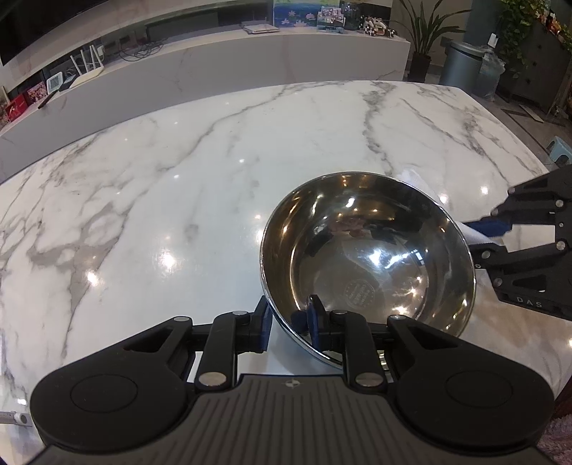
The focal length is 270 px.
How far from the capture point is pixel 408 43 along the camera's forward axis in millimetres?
1160

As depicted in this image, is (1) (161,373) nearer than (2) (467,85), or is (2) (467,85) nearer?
(1) (161,373)

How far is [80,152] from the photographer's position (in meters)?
0.321

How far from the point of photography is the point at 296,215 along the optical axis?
16.9 cm

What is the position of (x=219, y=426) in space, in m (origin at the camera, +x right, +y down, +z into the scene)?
(-0.014, 0.038, 0.043)

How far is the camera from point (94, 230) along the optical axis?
234 millimetres

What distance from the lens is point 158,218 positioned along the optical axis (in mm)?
244

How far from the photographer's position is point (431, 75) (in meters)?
1.495

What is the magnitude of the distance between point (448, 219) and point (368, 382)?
0.141 metres

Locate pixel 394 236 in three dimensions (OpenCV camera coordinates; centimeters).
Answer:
(7.5, -0.1, 18.3)

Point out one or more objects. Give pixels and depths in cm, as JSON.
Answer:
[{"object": "marble table", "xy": [178, 200], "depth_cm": 25.7}]

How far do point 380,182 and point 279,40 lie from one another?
50.39 inches

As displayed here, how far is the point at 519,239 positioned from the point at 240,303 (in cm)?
32.8

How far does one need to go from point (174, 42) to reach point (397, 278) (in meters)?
1.542

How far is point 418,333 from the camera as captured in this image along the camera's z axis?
3.18 inches

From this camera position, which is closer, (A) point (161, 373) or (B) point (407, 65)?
(A) point (161, 373)

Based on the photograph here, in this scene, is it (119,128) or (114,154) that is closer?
(114,154)

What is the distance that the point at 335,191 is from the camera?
179 mm
